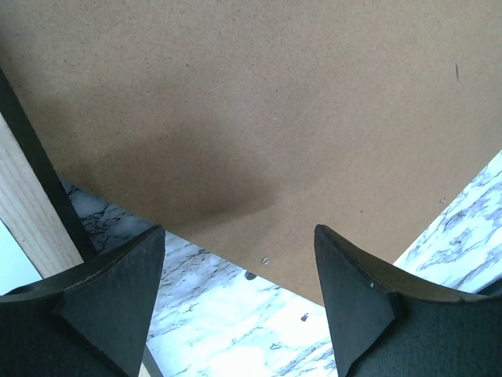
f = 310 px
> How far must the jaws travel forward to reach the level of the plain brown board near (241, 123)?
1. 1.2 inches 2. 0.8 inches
1. 1.2 inches
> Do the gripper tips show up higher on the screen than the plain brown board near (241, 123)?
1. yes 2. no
2. no
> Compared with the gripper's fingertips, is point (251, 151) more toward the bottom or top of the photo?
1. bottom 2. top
2. top
